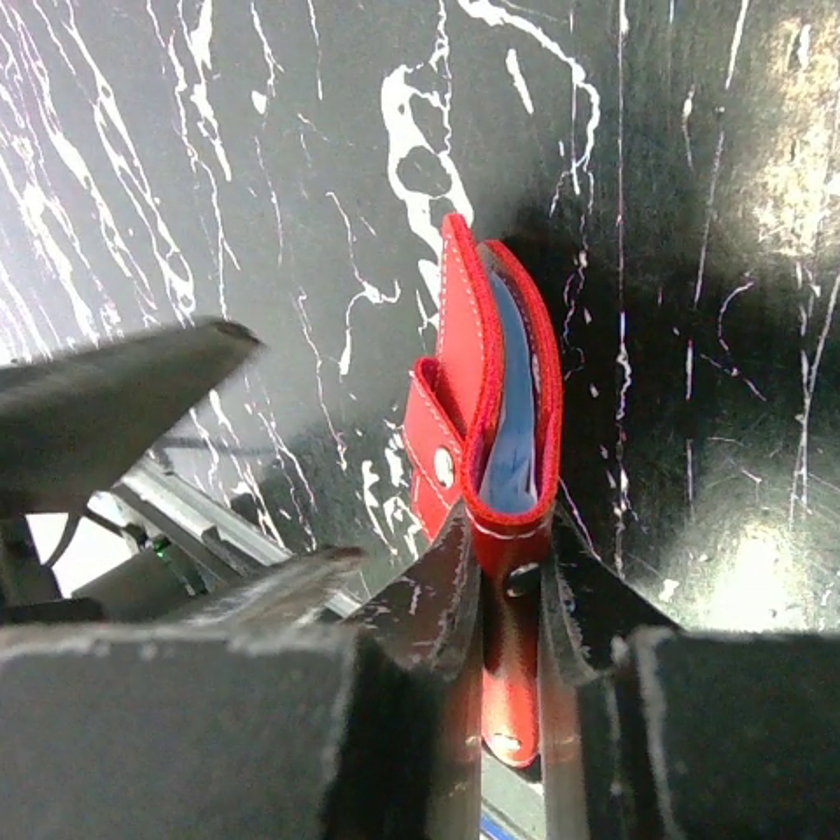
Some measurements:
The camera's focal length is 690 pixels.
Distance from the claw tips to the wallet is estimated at 4.1 cm.
